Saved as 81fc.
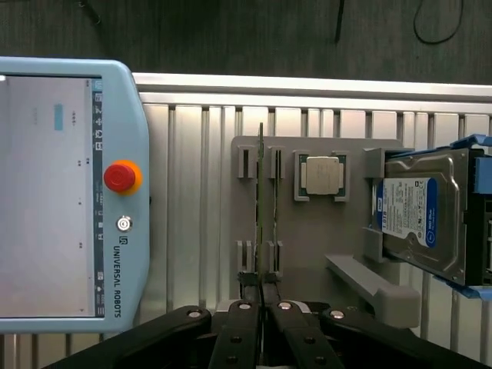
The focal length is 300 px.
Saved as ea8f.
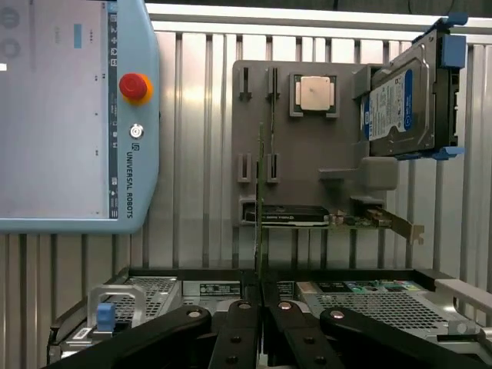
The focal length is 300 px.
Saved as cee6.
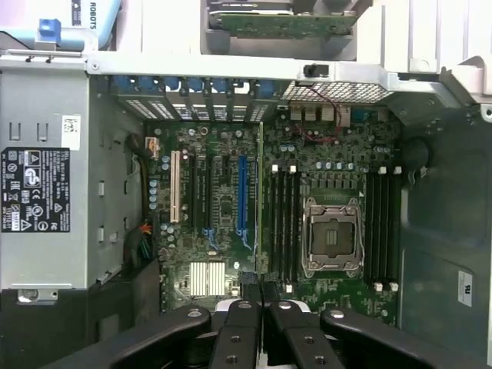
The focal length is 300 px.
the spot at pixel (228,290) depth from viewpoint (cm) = 38.0
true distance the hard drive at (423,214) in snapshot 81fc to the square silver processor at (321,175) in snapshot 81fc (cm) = 11.6
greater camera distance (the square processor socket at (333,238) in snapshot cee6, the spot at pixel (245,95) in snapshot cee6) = square processor socket at (333,238) in snapshot cee6
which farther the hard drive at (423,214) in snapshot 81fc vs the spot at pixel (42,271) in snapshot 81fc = spot at pixel (42,271) in snapshot 81fc
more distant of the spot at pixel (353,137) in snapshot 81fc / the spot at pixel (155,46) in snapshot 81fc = spot at pixel (155,46) in snapshot 81fc
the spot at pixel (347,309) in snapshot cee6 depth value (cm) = 10.3
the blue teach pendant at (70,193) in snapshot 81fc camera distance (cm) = 32.5
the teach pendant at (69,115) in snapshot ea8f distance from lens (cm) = 36.1
